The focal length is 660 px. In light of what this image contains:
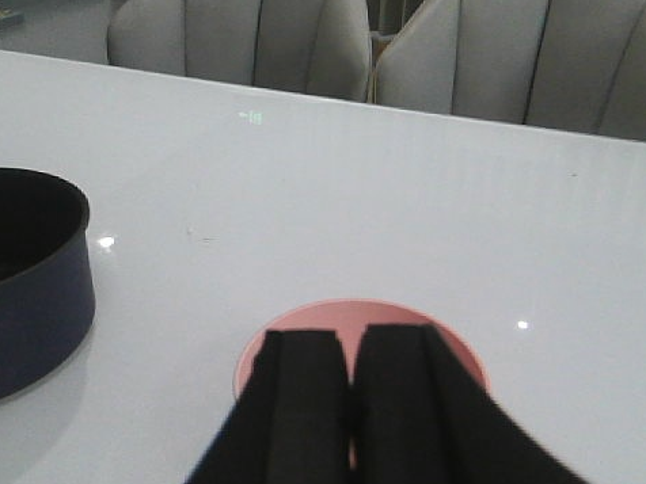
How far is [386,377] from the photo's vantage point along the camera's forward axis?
103 mm

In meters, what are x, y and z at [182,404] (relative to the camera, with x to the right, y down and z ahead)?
(-0.087, 0.101, 0.426)

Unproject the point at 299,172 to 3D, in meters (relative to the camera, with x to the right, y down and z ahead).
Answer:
(-0.026, -0.074, 0.709)

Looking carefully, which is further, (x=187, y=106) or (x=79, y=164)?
(x=187, y=106)

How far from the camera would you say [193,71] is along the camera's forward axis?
1.234 metres

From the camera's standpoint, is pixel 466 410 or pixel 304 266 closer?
pixel 466 410

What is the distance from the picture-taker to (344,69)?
3.576 feet

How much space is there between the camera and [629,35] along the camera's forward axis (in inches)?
39.28

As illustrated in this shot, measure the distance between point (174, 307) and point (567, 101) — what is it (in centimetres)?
80.9

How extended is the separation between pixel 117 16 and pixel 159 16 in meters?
0.071

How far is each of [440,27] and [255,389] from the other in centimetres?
106.9

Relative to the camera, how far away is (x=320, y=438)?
0.088m

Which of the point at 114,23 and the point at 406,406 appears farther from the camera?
the point at 114,23

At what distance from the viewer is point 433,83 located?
1097 millimetres

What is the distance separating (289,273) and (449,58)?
68.5cm

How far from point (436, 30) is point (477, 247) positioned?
1.985 ft

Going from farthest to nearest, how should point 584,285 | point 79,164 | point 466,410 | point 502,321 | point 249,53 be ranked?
point 249,53 > point 79,164 > point 584,285 > point 502,321 > point 466,410

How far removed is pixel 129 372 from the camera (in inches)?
17.69

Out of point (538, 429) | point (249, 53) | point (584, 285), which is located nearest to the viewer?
point (538, 429)

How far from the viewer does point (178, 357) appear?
46.2 cm

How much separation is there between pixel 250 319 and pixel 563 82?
0.793 m

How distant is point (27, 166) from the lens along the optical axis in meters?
0.709

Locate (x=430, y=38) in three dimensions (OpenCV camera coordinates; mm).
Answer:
(178, -336, 1076)
